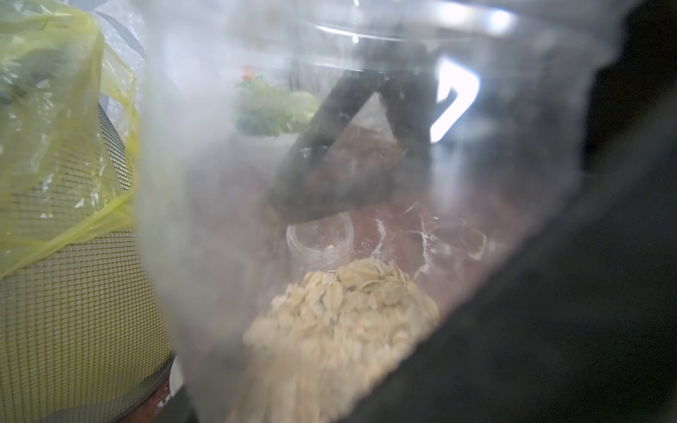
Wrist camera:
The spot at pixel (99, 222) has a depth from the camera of 13.8 cm.
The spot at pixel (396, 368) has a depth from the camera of 3.6 cm.
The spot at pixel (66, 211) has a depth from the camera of 12.5 cm.
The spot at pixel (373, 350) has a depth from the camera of 11.4 cm.
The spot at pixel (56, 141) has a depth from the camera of 11.1 cm.
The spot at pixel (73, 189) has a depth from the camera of 12.8 cm.
